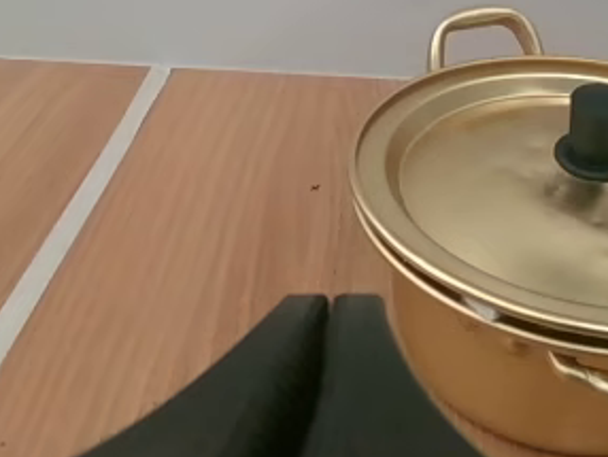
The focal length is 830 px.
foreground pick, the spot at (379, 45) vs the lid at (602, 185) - The lid at (602, 185).
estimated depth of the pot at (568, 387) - 241 mm.
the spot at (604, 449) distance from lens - 266 mm.
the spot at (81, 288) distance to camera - 356 mm.
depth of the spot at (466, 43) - 471 mm.
